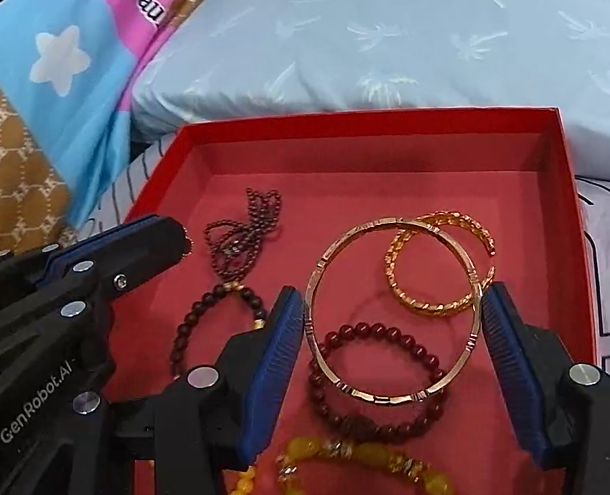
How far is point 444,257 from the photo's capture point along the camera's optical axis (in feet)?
0.68

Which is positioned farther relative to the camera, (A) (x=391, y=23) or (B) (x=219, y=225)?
(A) (x=391, y=23)

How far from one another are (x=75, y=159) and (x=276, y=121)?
217 millimetres

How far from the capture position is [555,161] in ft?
0.59

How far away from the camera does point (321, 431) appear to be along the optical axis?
0.592ft

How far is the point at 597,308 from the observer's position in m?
0.16

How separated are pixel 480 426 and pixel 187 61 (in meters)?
0.38

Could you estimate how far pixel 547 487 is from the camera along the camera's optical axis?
0.427 ft

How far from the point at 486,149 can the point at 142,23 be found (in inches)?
14.67

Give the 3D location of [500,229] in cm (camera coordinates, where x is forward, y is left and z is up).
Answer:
(20.5, -10.3, 0.8)

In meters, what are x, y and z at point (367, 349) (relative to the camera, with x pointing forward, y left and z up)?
(0.196, -0.028, -0.050)

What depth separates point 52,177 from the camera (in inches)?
12.62

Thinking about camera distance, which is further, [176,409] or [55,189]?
[55,189]

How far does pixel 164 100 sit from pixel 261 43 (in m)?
0.10

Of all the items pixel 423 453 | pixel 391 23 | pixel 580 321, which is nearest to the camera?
pixel 580 321

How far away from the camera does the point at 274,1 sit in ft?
1.25

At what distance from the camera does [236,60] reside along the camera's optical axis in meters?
0.33

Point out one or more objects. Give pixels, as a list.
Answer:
- rose-gold bangle [393, 311]
- gold bracelet [437, 273]
